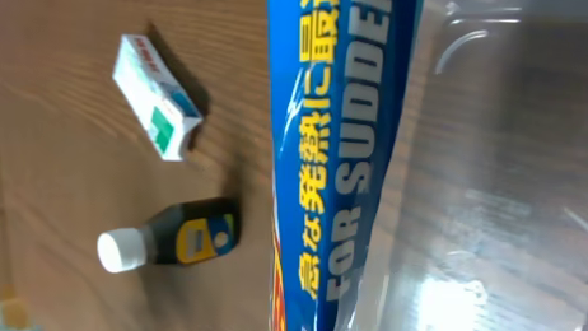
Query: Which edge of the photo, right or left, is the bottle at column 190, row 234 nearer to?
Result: left
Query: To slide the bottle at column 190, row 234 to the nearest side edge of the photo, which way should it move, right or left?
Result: left
